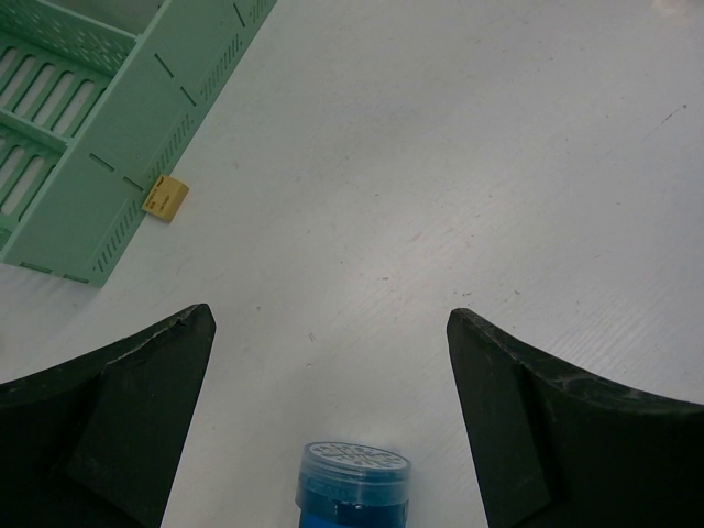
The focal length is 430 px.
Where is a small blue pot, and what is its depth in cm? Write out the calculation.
Position in the image: (354, 479)
Edge pixels: (298, 485), (408, 485)
Span in pixels = 408 - 298 = 110 px
Actual span: about 6.0 cm
Distance from the camera = focal length * actual span / span in pixels = 430 * 6.0 / 110 = 23.5 cm
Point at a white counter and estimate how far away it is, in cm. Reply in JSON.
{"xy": [440, 165], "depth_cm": 32.2}
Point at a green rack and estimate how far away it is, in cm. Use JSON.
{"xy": [99, 143], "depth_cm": 27.6}
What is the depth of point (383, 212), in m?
0.319
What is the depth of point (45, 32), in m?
0.346
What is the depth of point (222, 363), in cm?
30.9
